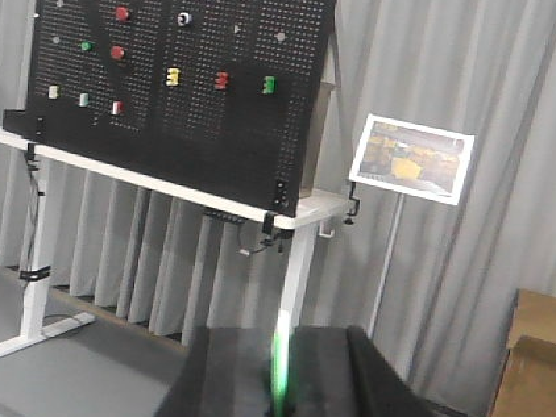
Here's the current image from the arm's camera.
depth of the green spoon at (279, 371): 9.6 centimetres
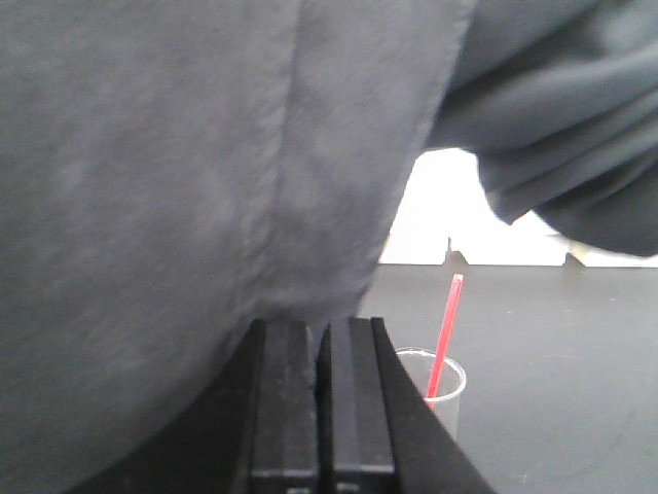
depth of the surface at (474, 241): 68.0 centimetres
